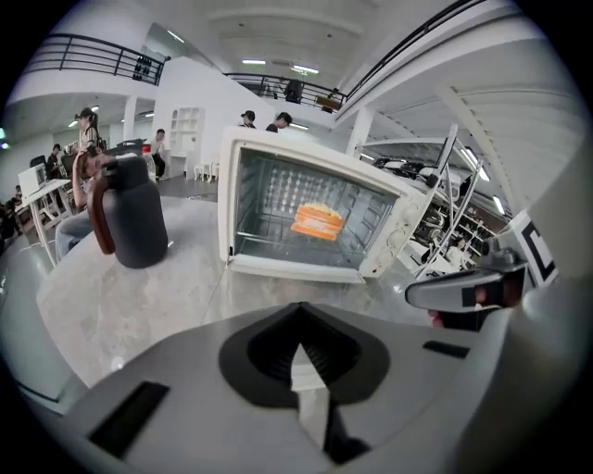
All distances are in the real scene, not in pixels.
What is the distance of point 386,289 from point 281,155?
0.439 metres

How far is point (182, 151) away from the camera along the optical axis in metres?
2.665

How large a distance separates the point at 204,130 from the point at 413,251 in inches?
196.69

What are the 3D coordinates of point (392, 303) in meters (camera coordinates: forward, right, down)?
(0.313, 0.259, 0.187)

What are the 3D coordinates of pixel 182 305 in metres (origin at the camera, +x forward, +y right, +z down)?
(0.190, -0.203, 0.125)

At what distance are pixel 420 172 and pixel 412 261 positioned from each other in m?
1.126

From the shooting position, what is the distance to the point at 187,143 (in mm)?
2694

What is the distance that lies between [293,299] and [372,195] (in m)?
0.323

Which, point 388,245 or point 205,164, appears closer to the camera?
point 388,245

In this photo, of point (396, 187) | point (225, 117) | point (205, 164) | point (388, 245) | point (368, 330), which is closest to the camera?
point (368, 330)

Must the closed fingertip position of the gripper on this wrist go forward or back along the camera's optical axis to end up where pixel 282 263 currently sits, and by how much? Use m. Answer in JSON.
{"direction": "forward", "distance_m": 0.199}

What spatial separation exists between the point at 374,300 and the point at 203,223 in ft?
1.840

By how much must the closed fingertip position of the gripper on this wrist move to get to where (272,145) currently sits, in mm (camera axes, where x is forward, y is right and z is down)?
(69, -43, -182)

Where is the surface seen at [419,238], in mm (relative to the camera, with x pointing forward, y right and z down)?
(1019, 1101, 32)

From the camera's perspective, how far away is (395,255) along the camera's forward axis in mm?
315

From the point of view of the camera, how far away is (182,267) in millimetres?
252

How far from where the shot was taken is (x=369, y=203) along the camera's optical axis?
348mm

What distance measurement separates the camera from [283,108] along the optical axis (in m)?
3.627

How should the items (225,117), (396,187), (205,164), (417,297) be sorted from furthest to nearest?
(205,164)
(225,117)
(396,187)
(417,297)

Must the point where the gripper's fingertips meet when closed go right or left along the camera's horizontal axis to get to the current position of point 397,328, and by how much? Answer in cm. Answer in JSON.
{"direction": "right", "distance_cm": 4.1}

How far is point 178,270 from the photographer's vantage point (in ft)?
0.792

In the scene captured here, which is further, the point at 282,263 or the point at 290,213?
the point at 290,213

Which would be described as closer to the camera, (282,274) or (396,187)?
(396,187)

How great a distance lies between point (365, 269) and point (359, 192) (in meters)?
0.235

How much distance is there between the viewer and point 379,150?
6.432 feet

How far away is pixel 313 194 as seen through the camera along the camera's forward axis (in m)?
0.478

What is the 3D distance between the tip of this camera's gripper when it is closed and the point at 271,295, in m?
0.179
